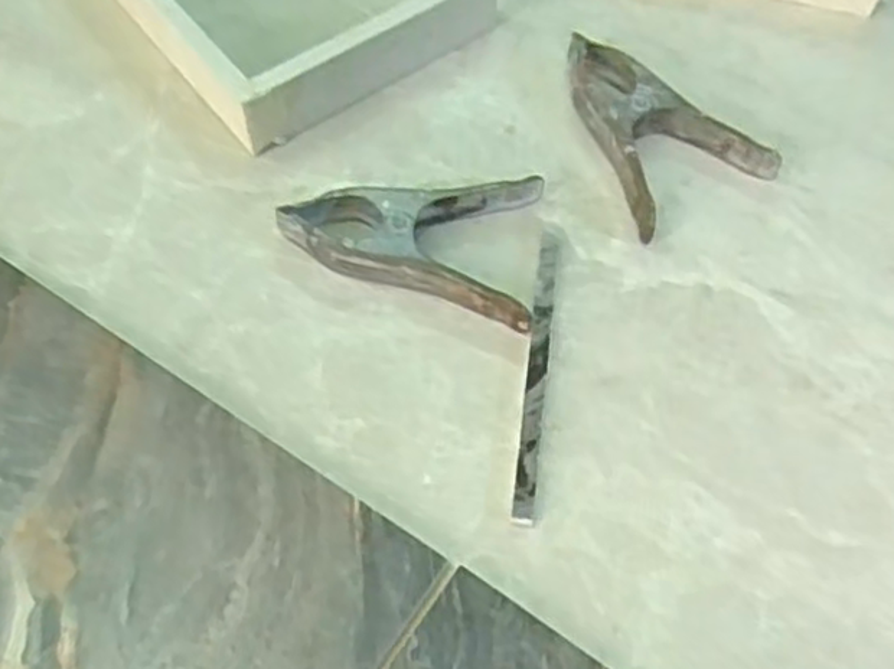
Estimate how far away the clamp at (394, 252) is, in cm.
56.5
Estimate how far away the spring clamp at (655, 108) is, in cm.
61.6
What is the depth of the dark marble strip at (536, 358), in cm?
53.0
